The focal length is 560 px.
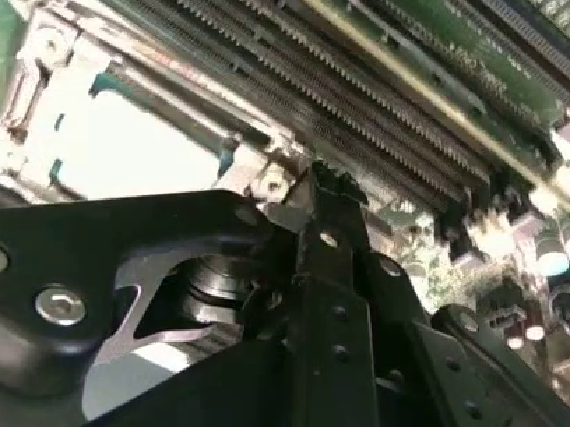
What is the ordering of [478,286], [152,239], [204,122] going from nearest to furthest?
[152,239] < [204,122] < [478,286]

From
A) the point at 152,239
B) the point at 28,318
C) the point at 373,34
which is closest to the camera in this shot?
the point at 28,318

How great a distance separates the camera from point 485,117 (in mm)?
138

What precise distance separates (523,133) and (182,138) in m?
0.090

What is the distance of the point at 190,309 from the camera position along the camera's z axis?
10.9 cm

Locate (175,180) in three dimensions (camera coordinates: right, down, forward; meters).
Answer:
(-0.032, -0.010, 0.163)

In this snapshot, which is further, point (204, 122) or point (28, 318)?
point (204, 122)

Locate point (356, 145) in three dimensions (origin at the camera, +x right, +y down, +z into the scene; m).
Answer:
(0.019, -0.018, 0.151)

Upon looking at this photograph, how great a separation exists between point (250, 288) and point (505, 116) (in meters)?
0.078

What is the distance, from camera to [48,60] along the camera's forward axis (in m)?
0.146

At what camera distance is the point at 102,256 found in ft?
0.269

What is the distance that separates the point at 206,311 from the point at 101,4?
8.1cm

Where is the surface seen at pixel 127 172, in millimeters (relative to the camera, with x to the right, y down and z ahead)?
(-46, -12, 163)

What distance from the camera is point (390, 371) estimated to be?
0.097m

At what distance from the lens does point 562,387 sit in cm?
18.2

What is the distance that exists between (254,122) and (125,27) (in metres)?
0.040

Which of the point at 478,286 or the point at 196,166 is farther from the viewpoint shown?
the point at 478,286

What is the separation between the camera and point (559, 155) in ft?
0.469

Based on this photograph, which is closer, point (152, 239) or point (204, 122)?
point (152, 239)

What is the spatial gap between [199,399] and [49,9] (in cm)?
11.0

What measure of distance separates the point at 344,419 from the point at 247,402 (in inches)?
0.52

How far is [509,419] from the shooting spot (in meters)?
0.098

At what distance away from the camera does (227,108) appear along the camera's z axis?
0.150 metres
